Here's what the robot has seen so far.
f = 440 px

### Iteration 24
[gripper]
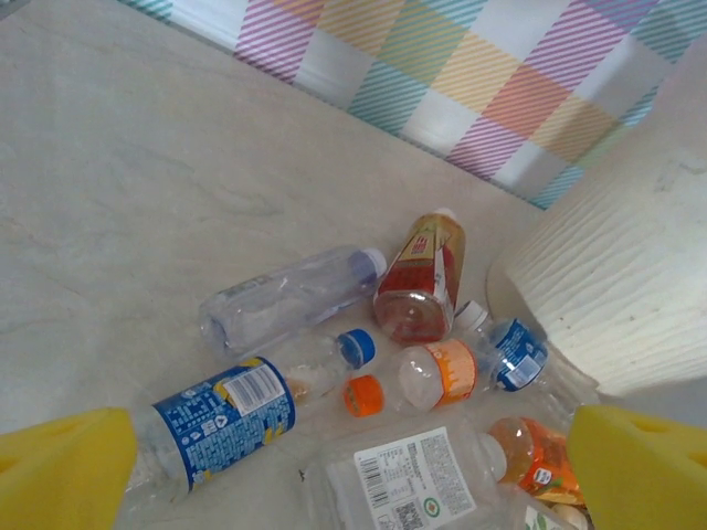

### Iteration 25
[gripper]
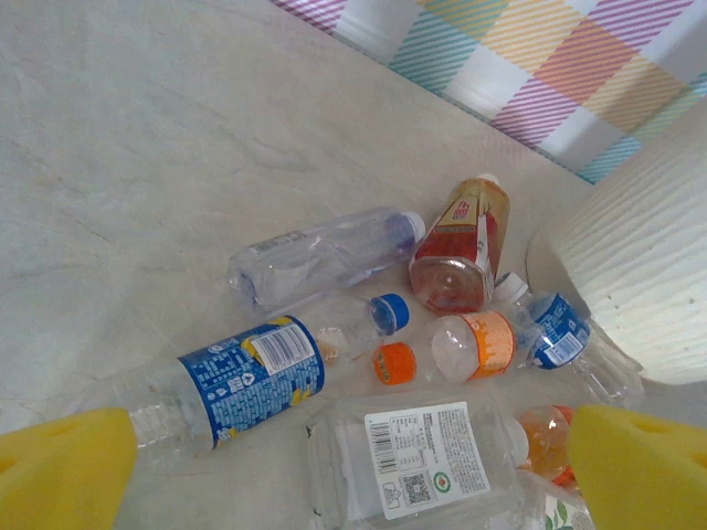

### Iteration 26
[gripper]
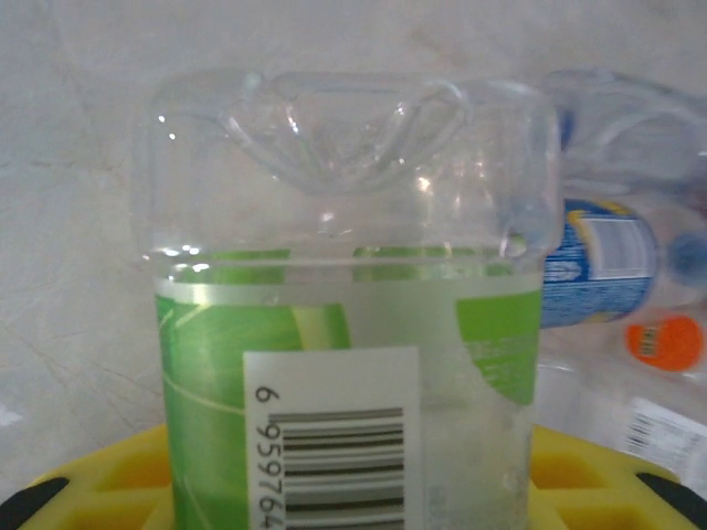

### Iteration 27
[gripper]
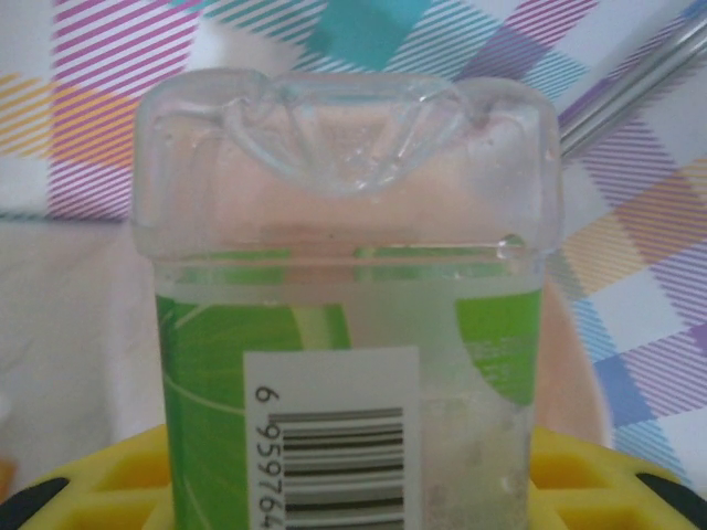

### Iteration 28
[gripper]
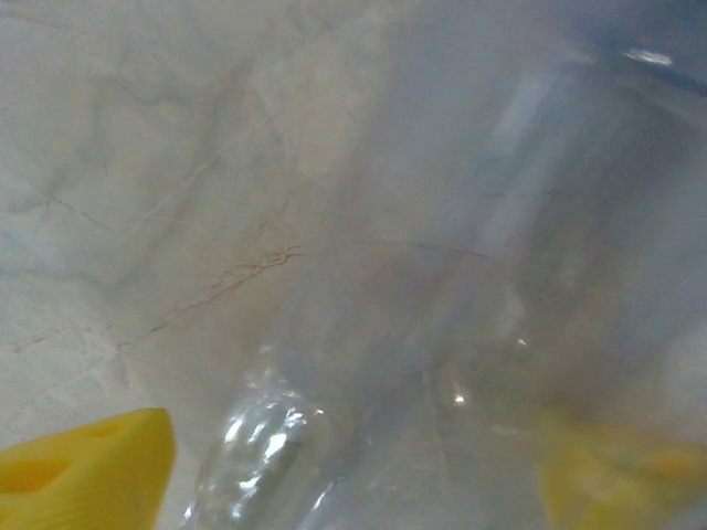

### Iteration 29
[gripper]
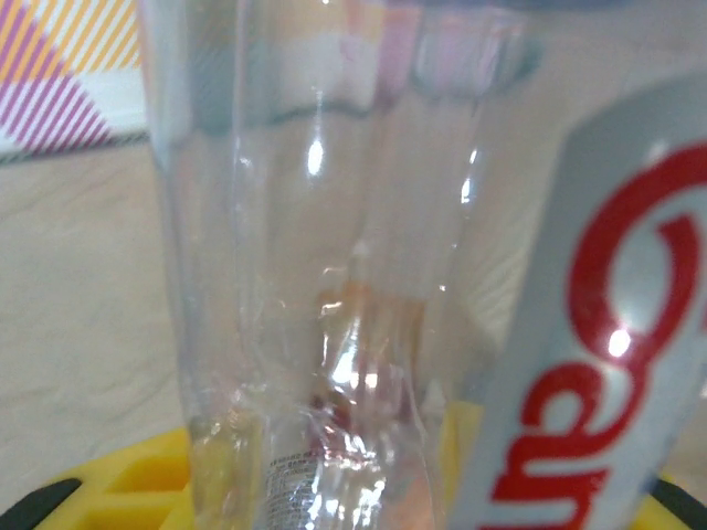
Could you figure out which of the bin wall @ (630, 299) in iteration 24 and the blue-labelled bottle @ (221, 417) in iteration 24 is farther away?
The bin wall.
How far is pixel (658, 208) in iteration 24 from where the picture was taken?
About 33.7 centimeters.
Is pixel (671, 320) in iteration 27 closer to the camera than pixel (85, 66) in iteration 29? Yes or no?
No.
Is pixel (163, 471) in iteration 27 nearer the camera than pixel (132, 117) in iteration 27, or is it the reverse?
Pixel (163, 471) in iteration 27.
